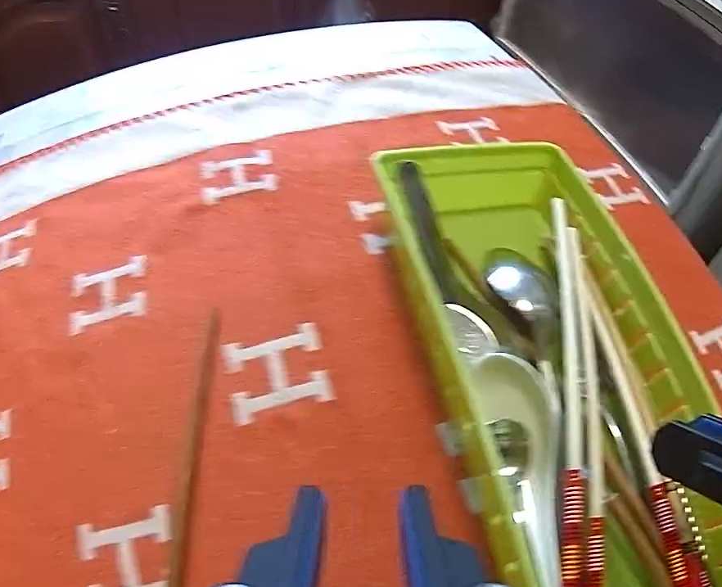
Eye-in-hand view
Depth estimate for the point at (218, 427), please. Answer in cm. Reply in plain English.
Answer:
The range from the camera to the point at (218, 427) is 22.0 cm.
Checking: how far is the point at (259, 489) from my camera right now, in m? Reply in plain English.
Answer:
The camera is separated from the point at (259, 489) by 0.203 m.
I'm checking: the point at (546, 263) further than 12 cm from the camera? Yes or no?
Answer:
Yes
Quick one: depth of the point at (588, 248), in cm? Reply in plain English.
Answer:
The point at (588, 248) is at a depth of 26.7 cm.
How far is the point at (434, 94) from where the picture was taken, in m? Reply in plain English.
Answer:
Measured from the camera, the point at (434, 94) is 0.396 m away.
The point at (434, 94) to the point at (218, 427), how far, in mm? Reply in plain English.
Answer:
The direct distance between the point at (434, 94) and the point at (218, 427) works out to 315 mm.
